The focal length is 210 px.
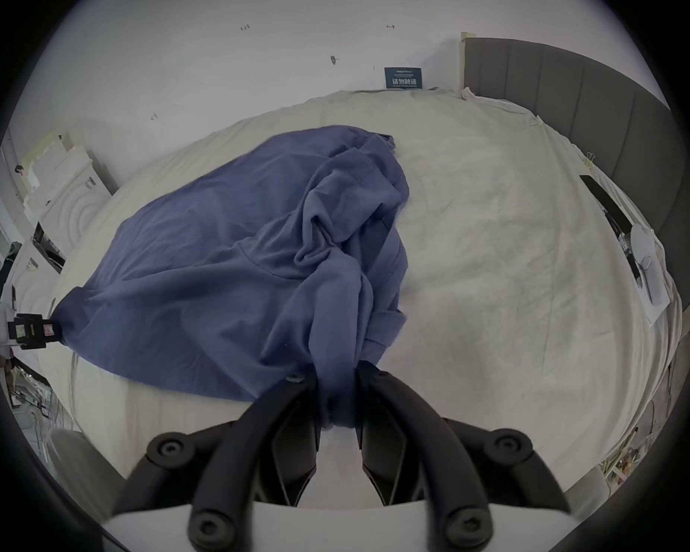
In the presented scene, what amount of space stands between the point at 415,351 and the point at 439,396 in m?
0.034

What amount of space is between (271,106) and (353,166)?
3.105 ft

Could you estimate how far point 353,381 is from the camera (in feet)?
0.313

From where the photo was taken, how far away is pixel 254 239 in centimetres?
18.8

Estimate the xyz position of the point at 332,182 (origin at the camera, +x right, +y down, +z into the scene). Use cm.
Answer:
(-1.1, -8.1, 17.2)

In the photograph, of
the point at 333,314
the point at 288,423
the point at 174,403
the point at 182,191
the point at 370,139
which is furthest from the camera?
the point at 182,191

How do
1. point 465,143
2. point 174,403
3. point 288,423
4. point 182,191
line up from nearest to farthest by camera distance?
point 288,423, point 174,403, point 465,143, point 182,191

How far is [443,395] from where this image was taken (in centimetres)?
10.9

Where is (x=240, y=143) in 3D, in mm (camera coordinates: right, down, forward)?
(-259, -331, 420)

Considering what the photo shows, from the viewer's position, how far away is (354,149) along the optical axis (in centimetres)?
19.1

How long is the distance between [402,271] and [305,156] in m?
0.171

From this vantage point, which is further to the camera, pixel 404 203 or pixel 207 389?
pixel 404 203

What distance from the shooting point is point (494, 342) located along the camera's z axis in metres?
0.121

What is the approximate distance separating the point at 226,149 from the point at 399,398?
597mm

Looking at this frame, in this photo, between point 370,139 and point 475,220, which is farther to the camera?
point 370,139

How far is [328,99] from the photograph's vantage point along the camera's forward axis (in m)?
0.629

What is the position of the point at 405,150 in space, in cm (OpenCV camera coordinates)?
(8.9, -18.2, 26.5)

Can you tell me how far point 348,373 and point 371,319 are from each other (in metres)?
0.047

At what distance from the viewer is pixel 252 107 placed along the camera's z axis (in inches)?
28.66

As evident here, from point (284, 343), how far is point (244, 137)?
57.1 cm

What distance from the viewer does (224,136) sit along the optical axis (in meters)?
0.547

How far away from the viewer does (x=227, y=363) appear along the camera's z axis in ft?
0.454

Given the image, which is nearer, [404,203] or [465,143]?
[404,203]
